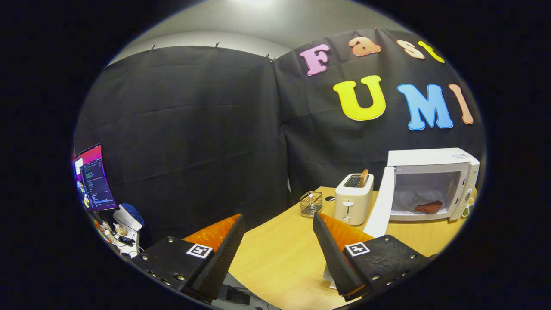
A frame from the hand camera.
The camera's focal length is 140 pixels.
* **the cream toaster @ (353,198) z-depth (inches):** 15
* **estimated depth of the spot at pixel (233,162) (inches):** 31
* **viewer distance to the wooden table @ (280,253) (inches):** 14
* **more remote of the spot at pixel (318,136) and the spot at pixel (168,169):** spot at pixel (318,136)
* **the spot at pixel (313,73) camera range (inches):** 32
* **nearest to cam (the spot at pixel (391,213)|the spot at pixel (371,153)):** spot at pixel (391,213)
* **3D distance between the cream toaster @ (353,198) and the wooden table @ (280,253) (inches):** 12
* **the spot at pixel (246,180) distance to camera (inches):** 33
